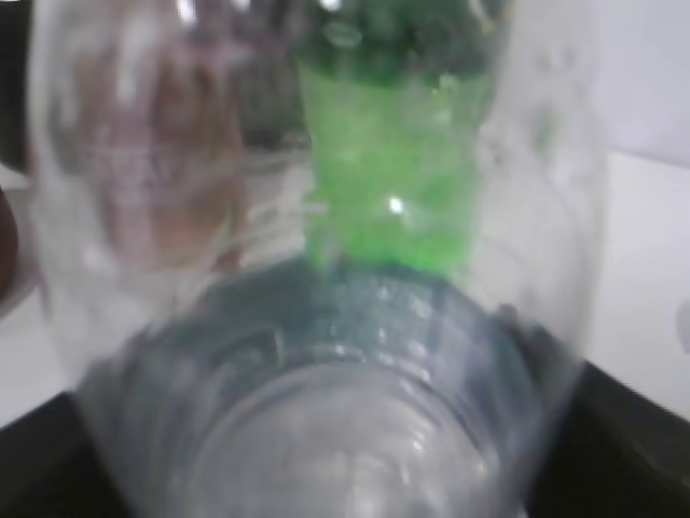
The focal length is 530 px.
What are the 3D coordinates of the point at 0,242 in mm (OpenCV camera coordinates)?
(-129, 1, 199)

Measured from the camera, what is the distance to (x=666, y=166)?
0.893 ft

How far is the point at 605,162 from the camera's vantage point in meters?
0.28

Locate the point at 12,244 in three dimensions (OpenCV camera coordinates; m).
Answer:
(-0.130, 0.002, 0.207)

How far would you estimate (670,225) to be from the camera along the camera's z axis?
0.23 metres

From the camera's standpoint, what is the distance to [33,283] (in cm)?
20.9

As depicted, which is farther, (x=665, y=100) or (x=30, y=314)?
(x=665, y=100)

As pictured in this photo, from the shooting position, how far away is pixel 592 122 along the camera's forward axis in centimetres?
29.1

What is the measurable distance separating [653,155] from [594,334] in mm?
147

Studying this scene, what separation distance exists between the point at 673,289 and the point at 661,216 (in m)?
0.05

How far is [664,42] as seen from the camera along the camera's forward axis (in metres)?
0.26

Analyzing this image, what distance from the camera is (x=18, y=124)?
263 mm

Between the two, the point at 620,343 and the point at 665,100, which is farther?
the point at 665,100

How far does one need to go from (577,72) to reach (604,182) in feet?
0.21

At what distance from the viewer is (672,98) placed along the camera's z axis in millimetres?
265

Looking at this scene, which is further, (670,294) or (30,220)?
(30,220)

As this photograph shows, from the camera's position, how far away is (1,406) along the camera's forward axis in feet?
0.54

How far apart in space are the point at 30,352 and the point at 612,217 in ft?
0.77

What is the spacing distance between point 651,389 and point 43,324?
20.5cm

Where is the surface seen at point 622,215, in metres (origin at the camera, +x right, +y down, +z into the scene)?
(0.122, -0.011, 0.237)

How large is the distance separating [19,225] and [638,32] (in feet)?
1.00
